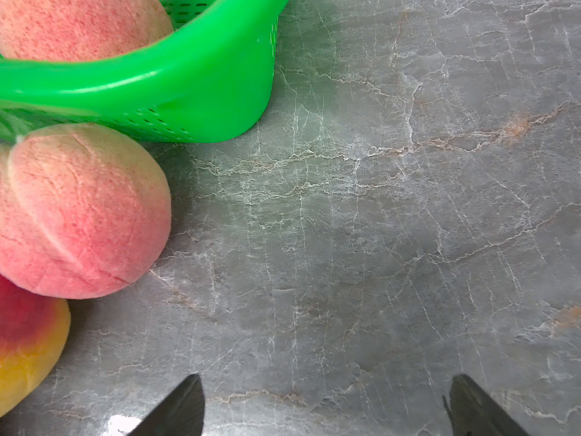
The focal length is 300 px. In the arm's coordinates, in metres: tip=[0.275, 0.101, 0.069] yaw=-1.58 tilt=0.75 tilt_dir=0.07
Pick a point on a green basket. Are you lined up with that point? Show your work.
Green basket: at (186, 90)
Where the gripper would land if it went straight down: (332, 365)
Offset right in the image ≈ -0.043 m
Offset up in the image ≈ 0.088 m
Image right, in the arm's axes = (cos(yaw), sin(yaw)) = (cos(-1.58), sin(-1.58)) = (-0.009, -1.000)
Image up, in the arm's axes = (-sin(yaw), cos(yaw)) = (1.000, -0.009)
Move = offset right × image right + offset up × image up = -0.043 × (-0.009, -1.000) + 0.088 × (1.000, -0.009) = (0.088, 0.042) m
Goal = tip + move = (0.275, 0.101) + (0.088, 0.042) = (0.363, 0.143) m
Length of the move = √(0.088² + 0.042²) = 0.098 m
Lined up (within 0.02 m)? 0.098 ≥ 0.02, so no
